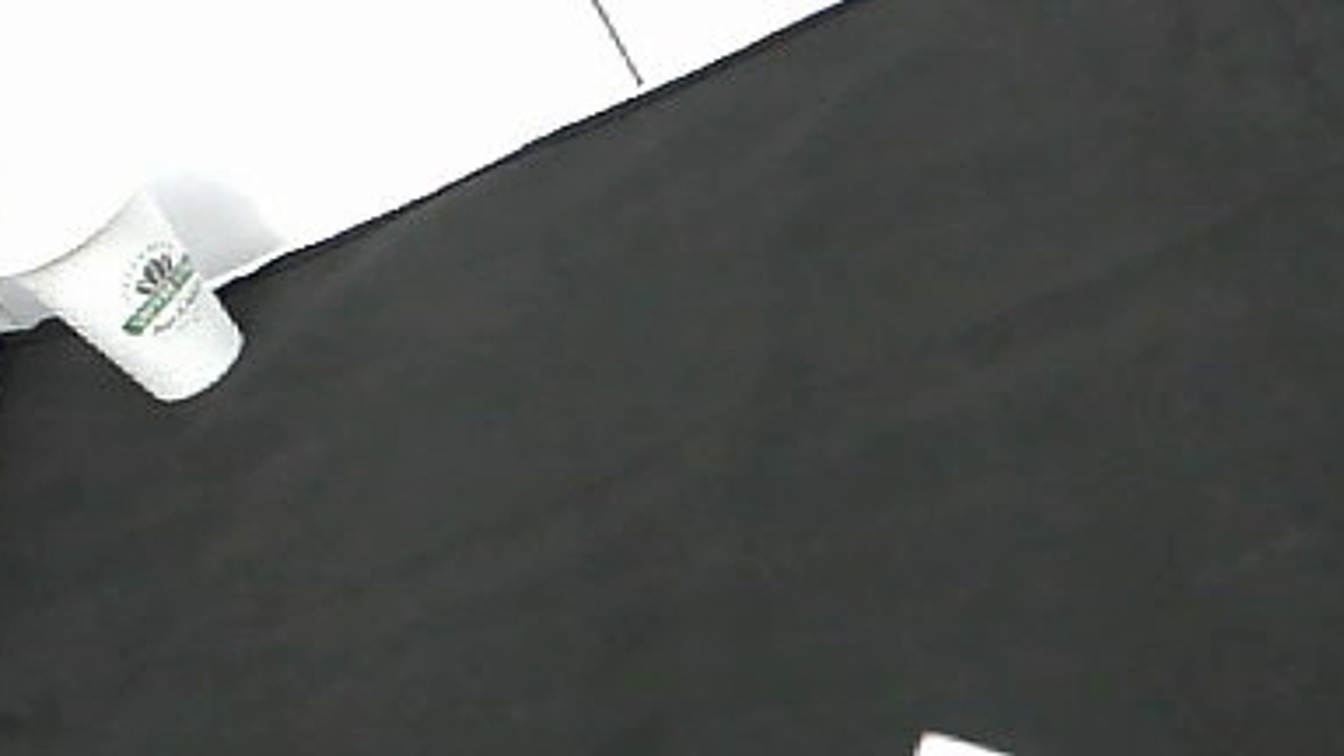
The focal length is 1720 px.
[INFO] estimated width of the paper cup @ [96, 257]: 7.1 centimetres
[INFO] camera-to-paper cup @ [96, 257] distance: 86.2 centimetres
